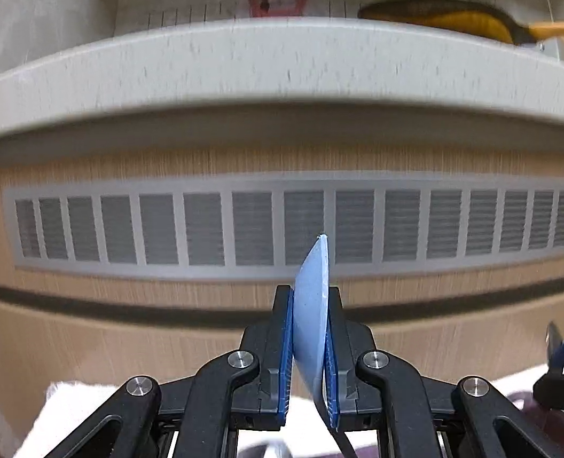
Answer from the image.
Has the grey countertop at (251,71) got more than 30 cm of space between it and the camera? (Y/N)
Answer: N
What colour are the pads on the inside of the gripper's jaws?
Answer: Blue
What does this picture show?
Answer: A gripper holds a thin, pointed object upright in front of a curved counter with a long slatted vent panel along its front.
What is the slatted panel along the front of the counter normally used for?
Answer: It lets air flow through.
